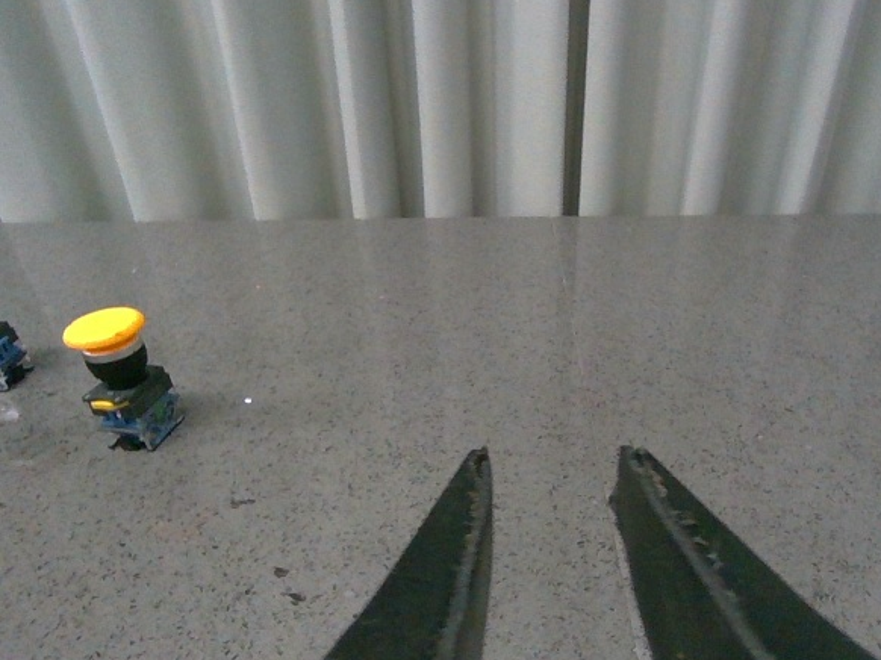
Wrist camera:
- By how much, and which way, is the yellow button near (x=106, y=330) off to the side of the gripper? Measure in m.
- 0.208 metres to the left
- Measured only along the gripper's pointing direction, how far away from the fingertips is the yellow button near (x=106, y=330)? Measure in m.
- 0.197 metres
